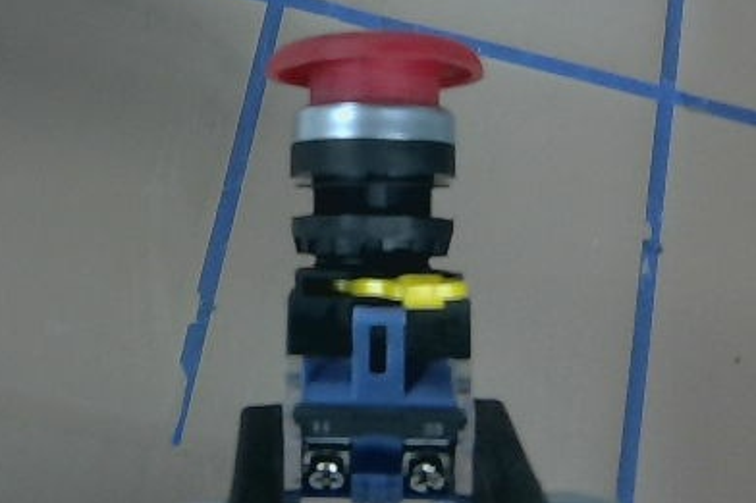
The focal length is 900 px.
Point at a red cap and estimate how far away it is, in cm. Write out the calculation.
Pixel: (382, 68)
Opposite edges: (271, 65), (481, 70)
Size in pixels = sqrt((481 - 271)**2 + (70 - 65)**2) = 210 px
Physical size ~ 3.7 cm
Distance from the camera = focal length * physical size / size in pixels = 900 * 3.7 / 210 = 15.9 cm
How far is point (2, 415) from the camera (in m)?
0.441
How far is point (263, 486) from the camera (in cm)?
13.0
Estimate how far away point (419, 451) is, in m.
0.140
